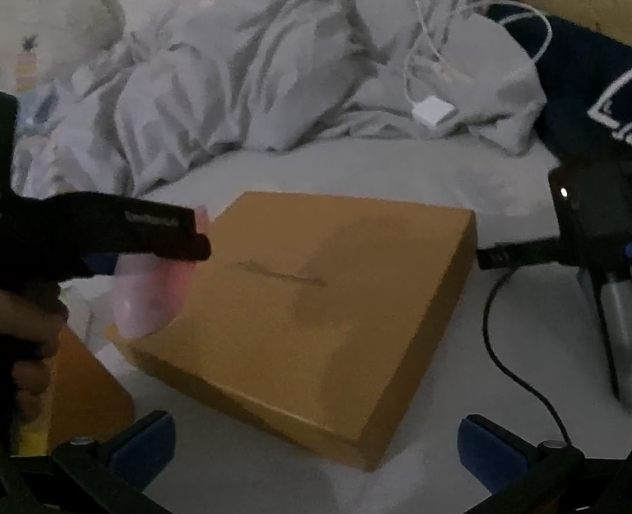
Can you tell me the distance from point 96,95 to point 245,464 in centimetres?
81.4

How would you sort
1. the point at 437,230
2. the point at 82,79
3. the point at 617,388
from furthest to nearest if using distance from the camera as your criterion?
the point at 82,79, the point at 437,230, the point at 617,388

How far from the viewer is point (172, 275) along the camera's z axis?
0.251 metres

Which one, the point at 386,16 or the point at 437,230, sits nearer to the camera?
the point at 437,230

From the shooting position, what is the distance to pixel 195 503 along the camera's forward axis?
0.288 metres

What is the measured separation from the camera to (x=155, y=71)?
801mm

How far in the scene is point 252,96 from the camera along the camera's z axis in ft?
2.499

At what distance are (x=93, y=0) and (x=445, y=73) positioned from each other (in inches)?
38.42

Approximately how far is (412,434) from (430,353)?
6.9 centimetres

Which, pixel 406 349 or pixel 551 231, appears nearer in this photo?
pixel 406 349

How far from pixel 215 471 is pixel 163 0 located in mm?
1177

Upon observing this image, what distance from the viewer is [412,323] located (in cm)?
31.1

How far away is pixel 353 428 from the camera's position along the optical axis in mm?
255

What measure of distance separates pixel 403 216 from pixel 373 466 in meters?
0.233

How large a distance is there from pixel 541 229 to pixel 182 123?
2.064ft

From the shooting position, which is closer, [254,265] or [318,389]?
[318,389]

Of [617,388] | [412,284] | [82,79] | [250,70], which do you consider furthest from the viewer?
[82,79]

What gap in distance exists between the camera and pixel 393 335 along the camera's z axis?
0.306 meters

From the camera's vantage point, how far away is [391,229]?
0.403m

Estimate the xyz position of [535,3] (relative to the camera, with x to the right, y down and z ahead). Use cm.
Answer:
(49.2, -60.0, 80.3)

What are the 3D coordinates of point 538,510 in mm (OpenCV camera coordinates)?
(39, 43, 61)

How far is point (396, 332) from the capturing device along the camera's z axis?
30.8 cm

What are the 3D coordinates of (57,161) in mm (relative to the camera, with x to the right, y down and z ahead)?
(-483, -193, 719)
